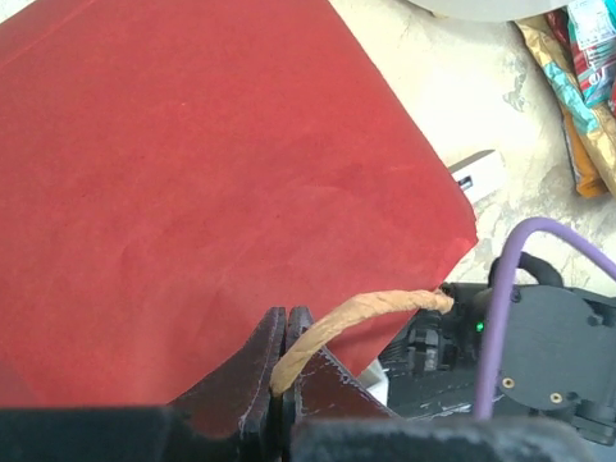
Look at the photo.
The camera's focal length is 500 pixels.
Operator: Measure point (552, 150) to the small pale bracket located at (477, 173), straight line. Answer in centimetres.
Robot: Straight line: 14.2 centimetres.
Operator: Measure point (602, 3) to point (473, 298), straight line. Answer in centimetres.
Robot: Straight line: 43.1 centimetres.
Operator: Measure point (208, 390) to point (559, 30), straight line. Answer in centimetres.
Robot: Straight line: 58.9 centimetres.
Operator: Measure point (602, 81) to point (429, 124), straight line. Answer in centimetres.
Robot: Straight line: 19.0 centimetres.
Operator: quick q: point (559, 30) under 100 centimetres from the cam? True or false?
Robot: true
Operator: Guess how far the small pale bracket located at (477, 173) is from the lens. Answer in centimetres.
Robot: It's roughly 49.2 centimetres from the lens.
